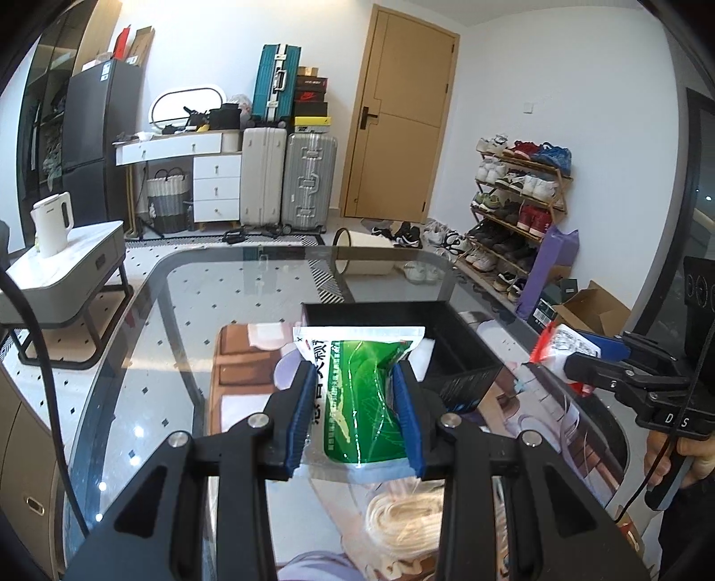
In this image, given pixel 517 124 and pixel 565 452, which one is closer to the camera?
pixel 565 452

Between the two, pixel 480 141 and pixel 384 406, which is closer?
pixel 384 406

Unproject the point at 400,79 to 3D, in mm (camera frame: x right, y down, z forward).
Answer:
(400, -1961, 1876)

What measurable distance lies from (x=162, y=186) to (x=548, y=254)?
2507 mm

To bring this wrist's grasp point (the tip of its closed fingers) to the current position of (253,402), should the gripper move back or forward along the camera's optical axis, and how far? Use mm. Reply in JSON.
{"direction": "forward", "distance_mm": 113}

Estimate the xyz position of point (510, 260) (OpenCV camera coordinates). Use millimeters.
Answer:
(963, -231, 1513)

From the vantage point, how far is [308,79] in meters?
1.51

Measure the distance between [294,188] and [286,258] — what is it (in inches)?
55.23

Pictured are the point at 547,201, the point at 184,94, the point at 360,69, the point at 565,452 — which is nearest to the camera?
the point at 565,452

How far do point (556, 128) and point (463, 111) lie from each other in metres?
1.06

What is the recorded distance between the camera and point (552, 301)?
1189 mm

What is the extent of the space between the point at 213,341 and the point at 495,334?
428mm

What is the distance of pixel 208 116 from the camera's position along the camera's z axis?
4.530 ft

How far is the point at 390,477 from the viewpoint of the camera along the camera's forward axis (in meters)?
0.09

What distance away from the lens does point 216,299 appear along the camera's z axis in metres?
0.39

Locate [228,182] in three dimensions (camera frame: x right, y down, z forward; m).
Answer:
(-0.877, -0.789, 1.619)

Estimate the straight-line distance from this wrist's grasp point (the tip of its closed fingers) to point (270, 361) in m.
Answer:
0.20

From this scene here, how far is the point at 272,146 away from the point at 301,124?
0.28 meters

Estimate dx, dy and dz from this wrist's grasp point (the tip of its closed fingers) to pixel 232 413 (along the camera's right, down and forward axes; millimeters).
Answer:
(-118, 76, 96)

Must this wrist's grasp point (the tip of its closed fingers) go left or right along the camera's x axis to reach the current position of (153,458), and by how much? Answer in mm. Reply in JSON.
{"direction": "left", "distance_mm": 59}

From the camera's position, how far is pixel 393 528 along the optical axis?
13.9 cm

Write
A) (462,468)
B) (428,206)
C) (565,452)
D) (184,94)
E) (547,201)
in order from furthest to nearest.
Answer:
(428,206) → (184,94) → (547,201) → (565,452) → (462,468)

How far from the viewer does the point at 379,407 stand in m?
0.11

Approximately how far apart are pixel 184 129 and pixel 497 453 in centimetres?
215.2

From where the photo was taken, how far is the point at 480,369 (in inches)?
8.90

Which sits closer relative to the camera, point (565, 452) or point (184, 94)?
point (565, 452)

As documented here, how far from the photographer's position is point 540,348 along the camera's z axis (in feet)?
0.53
